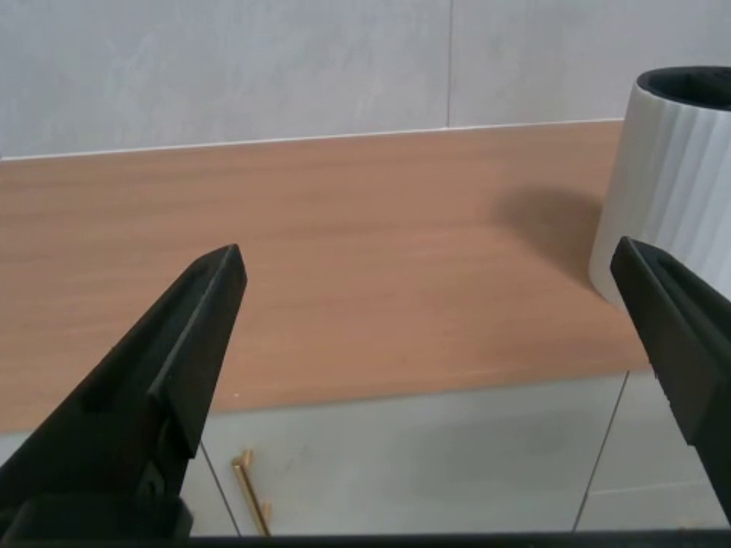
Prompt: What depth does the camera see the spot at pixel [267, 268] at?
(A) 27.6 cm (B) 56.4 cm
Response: (B)

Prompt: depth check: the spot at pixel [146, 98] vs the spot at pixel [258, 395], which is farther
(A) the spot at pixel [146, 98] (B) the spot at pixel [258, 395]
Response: (A)

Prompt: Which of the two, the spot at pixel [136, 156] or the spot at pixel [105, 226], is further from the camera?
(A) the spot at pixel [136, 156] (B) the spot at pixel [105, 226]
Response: (A)

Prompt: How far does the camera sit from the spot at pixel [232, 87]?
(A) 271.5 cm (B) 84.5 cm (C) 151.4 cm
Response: (B)

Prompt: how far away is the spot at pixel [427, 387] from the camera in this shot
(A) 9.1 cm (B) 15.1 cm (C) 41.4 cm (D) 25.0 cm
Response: (C)

